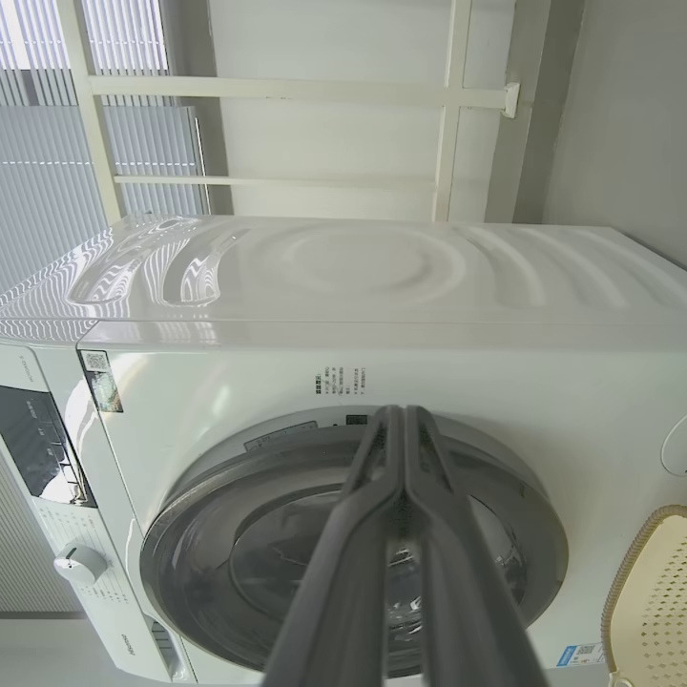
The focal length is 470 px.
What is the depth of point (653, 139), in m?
0.687
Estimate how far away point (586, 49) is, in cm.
87.6
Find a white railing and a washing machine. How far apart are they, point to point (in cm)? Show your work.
White railing: pixel (450, 96), depth ≈ 99.9 cm
Washing machine: pixel (183, 365), depth ≈ 38.1 cm
Gap across the image ≈ 62.6 cm
Depth gap = 99.9 - 38.1 = 61.8 cm
Straight-line distance = sqrt(gap across the image^2 + depth gap^2) = sqrt(62.6^2 + 61.8^2) = 88.0 cm
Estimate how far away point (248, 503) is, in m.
0.437
